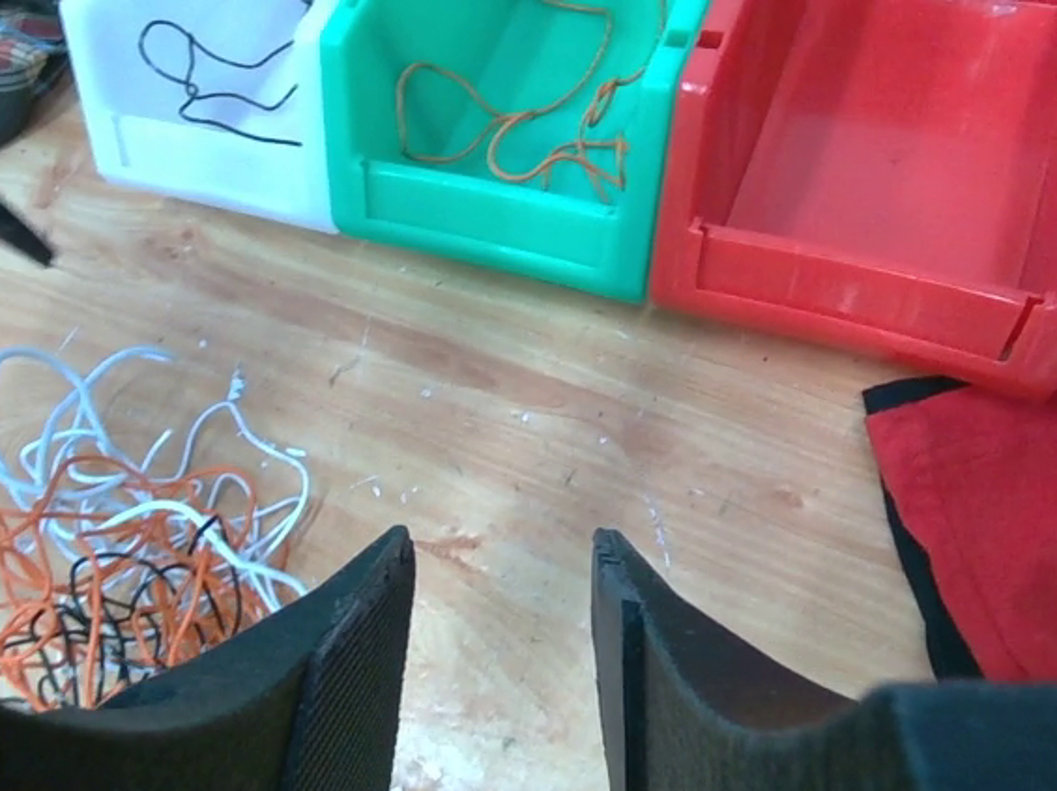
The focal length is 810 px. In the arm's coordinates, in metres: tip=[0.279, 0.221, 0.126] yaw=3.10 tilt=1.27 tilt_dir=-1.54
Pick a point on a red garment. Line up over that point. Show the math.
Red garment: pixel (1042, 490)
Spot straight below the gripper: (596, 645)
Gap right in the picture ≈ 0.132 m
Gap up in the picture ≈ 0.038 m
Picture right, in the arm's axes = (cos(yaw), sin(yaw)) = (cos(3.10), sin(3.10)) = (-0.999, 0.042)
Picture up, in the arm's axes = (-sin(yaw), cos(yaw)) = (-0.042, -0.999)
Move = gap right × picture right + gap up × picture up = 0.132 × (-0.999, 0.042) + 0.038 × (-0.042, -0.999) = (-0.133, -0.032) m
Target = tip + move = (0.279, 0.221) + (-0.133, -0.032) = (0.146, 0.189) m
Distance to move = √((-0.133)² + (-0.032)²) = 0.137 m
Lined up before the move (within 0.02 m)? 0.137 ≥ 0.02, so no
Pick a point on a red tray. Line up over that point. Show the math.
Red tray: pixel (926, 144)
Spot straight below the gripper: (596, 645)
Gap right in the picture ≈ 0.125 m
Gap up in the picture ≈ 0.170 m
Picture right, in the arm's axes = (cos(yaw), sin(yaw)) = (cos(3.10), sin(3.10)) = (-0.999, 0.042)
Picture up, in the arm's axes = (-sin(yaw), cos(yaw)) = (-0.042, -0.999)
Move = gap right × picture right + gap up × picture up = 0.125 × (-0.999, 0.042) + 0.170 × (-0.042, -0.999) = (-0.132, -0.165) m
Target = tip + move = (0.279, 0.221) + (-0.132, -0.165) = (0.147, 0.056) m
Distance to move = √((-0.132)² + (-0.165)²) = 0.211 m
Lined up before the move (within 0.02 m)? 0.211 ≥ 0.02, so no
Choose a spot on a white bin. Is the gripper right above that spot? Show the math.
White bin: pixel (161, 154)
Spot straight below the gripper: (596, 645)
Gap right in the picture ≈ -0.163 m
Gap up in the picture ≈ 0.189 m
Picture right, in the arm's axes = (cos(yaw), sin(yaw)) = (cos(3.10), sin(3.10)) = (-0.999, 0.042)
Picture up, in the arm's axes = (-sin(yaw), cos(yaw)) = (-0.042, -0.999)
Move = gap right × picture right + gap up × picture up = -0.163 × (-0.999, 0.042) + 0.189 × (-0.042, -0.999) = (0.155, -0.196) m
Target = tip + move = (0.279, 0.221) + (0.155, -0.196) = (0.434, 0.025) m
Distance to move = √(0.155² + (-0.196)²) = 0.250 m
Lined up (within 0.02 m)? 0.250 ≥ 0.02, so no
